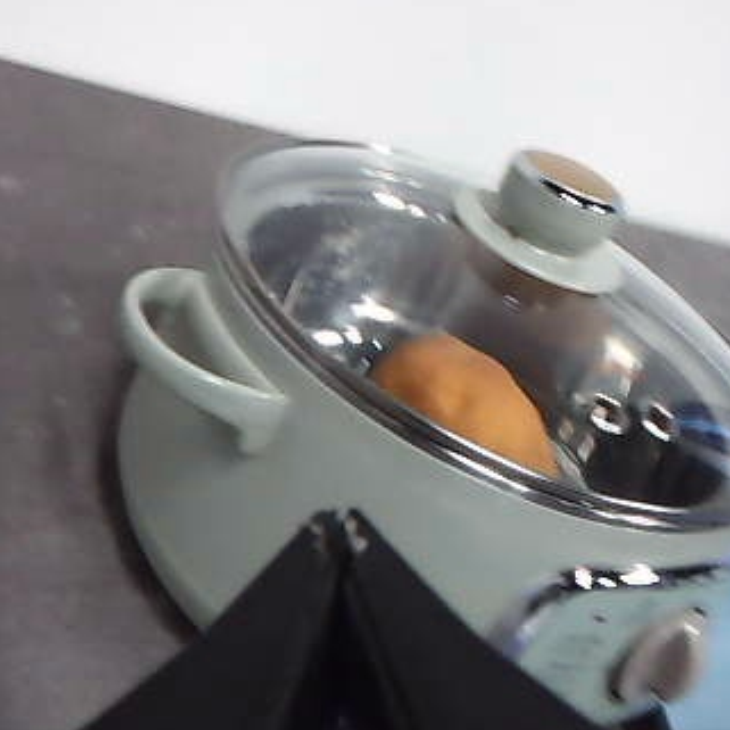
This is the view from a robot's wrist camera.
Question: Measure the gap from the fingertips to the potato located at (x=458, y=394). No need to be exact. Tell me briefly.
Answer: Approximately 272 mm.

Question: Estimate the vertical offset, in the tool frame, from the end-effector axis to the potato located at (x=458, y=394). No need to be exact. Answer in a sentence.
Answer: You'd move 90 mm down.

